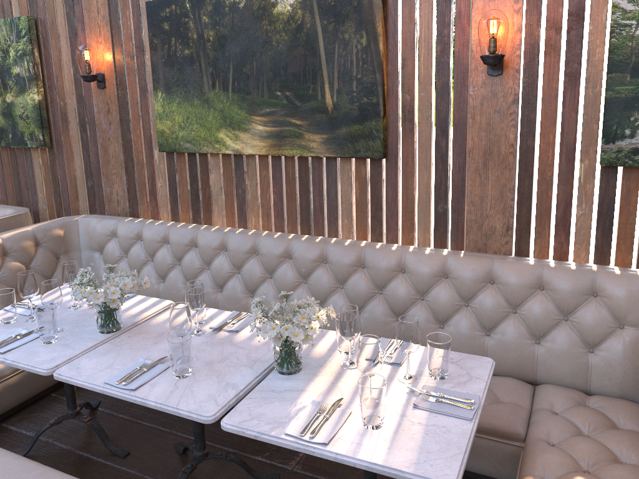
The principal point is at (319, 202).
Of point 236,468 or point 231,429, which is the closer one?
point 231,429

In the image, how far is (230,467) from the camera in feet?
8.62

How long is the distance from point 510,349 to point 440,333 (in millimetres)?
853

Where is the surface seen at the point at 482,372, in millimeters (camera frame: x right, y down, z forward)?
(625, 653, 2114)

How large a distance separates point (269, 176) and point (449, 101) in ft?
4.08

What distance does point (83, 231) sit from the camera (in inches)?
161

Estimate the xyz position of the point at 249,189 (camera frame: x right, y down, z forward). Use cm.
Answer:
(-46, -8, 366)

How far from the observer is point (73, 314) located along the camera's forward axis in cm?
279

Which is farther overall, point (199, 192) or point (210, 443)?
point (199, 192)

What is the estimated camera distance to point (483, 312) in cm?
283

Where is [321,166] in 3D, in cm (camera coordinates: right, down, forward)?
(1, -22, 339)

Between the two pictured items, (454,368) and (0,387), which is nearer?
(454,368)

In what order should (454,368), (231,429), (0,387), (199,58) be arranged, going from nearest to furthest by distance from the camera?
(231,429)
(454,368)
(0,387)
(199,58)

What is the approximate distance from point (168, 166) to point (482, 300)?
2321 millimetres

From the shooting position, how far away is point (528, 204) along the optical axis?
2.90 metres

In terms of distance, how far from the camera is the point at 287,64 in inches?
129

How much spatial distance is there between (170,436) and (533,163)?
7.73 ft

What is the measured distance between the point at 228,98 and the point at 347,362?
77.4 inches

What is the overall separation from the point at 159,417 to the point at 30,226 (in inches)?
69.0

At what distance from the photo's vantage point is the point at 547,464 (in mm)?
2130

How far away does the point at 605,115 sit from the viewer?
2605mm

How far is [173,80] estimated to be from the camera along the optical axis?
12.0ft

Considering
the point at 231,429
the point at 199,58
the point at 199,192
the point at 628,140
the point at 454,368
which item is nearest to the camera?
the point at 231,429
